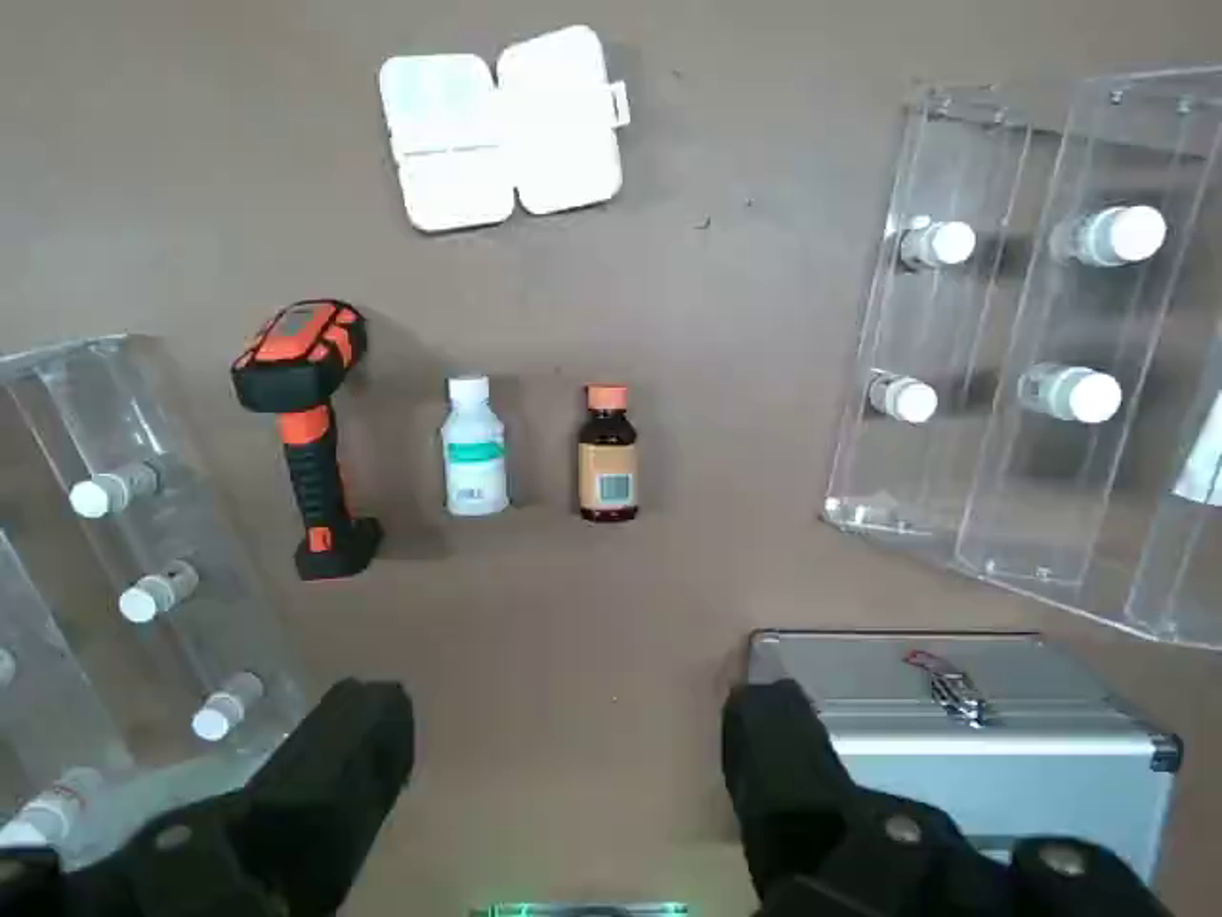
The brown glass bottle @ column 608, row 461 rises 4.2 centimeters from the tabletop.
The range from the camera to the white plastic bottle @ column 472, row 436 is 52.8 centimeters.
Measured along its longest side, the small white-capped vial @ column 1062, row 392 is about 6.1 centimeters.
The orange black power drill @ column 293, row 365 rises 9.5 centimeters from the tabletop.
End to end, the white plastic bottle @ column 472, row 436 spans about 10.0 centimeters.
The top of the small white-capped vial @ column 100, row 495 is 5.8 centimeters above the tabletop.
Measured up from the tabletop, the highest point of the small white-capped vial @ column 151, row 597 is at 5.8 centimeters.
